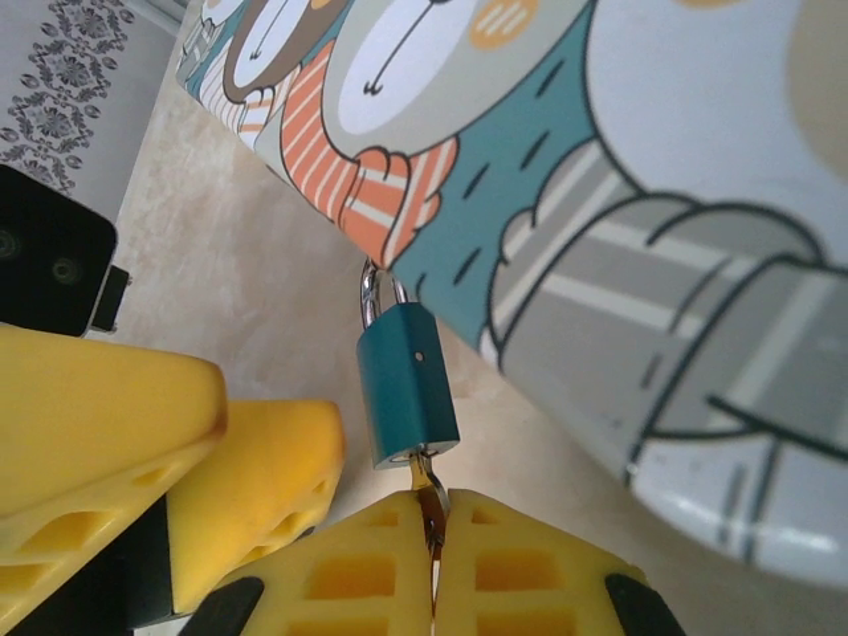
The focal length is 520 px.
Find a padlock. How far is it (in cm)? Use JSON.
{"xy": [408, 384], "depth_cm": 8.8}
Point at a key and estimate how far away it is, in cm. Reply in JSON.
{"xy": [431, 489], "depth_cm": 8.7}
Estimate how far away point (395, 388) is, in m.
0.09
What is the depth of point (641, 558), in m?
0.10
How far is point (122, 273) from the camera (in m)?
0.17
